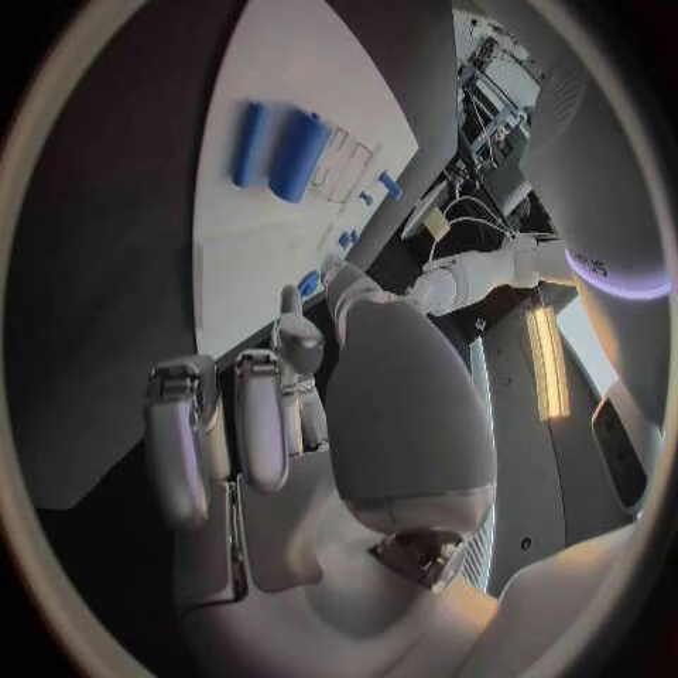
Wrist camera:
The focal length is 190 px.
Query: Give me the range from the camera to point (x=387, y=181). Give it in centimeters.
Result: Around 26.5 centimeters
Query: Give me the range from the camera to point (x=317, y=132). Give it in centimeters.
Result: Around 10.5 centimeters
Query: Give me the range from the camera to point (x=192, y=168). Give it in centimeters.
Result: Around 8.6 centimeters
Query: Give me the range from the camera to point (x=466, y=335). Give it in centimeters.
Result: Around 260.6 centimeters
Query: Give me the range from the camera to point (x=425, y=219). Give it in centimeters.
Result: Around 176.7 centimeters
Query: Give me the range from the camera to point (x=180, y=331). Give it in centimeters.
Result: Around 18.0 centimeters
